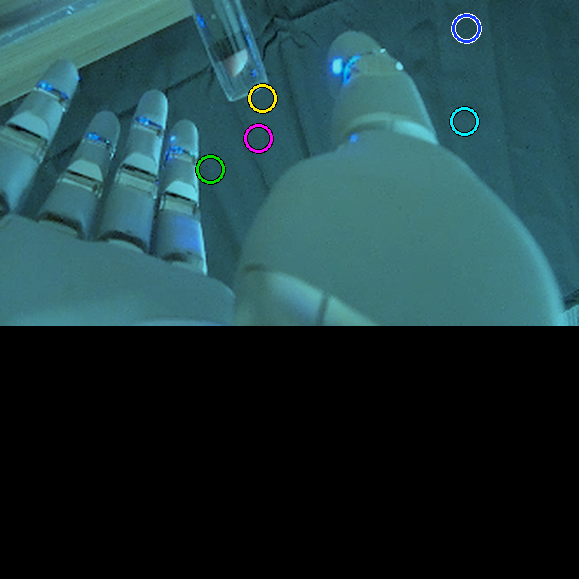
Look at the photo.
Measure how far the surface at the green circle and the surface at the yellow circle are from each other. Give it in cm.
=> 13.8
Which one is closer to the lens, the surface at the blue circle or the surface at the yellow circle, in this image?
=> surface at the yellow circle
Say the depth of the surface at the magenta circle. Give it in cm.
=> 65.3
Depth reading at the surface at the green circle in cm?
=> 62.3
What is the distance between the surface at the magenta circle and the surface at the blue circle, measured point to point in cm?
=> 42.0
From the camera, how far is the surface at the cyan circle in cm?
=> 82.3
